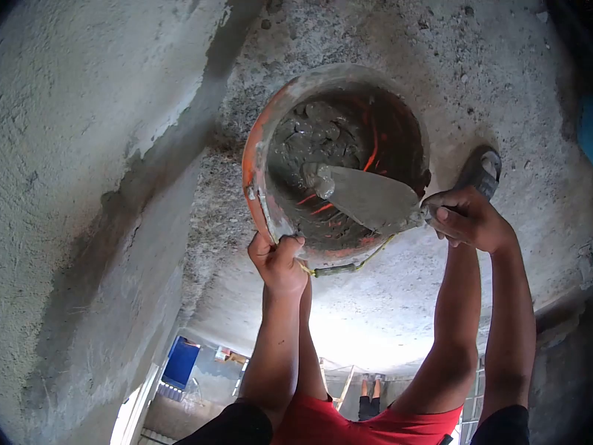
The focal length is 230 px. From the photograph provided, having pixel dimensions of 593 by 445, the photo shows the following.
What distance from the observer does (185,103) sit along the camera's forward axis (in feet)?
1.092

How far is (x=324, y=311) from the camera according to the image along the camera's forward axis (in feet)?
4.754

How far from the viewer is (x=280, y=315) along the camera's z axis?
0.330 m

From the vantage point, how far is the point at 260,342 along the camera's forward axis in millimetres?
340

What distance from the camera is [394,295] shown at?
1.097 metres

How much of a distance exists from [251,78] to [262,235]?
0.380 meters

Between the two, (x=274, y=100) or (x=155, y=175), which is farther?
(x=155, y=175)

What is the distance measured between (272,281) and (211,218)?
67.3 centimetres

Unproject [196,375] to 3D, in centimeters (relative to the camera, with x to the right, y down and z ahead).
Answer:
(-215.2, 332.8, 380.1)

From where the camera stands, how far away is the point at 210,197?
801mm

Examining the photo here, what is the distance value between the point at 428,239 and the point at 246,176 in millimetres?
762

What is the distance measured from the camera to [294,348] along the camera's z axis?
13.75 inches

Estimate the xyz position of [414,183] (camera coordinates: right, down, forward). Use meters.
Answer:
(0.199, -0.065, 0.344)

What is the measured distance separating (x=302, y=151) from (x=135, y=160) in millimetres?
309

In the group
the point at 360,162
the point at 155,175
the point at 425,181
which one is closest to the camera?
the point at 425,181

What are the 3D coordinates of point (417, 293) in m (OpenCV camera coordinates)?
(0.639, 0.369, 1.039)

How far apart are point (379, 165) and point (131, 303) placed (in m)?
0.726

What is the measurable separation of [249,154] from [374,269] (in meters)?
0.887

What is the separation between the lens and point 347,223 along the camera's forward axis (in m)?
0.413

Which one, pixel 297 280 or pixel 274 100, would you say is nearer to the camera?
pixel 274 100

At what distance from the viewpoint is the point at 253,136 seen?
0.818 ft

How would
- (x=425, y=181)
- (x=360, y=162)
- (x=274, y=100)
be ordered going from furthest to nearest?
1. (x=360, y=162)
2. (x=425, y=181)
3. (x=274, y=100)
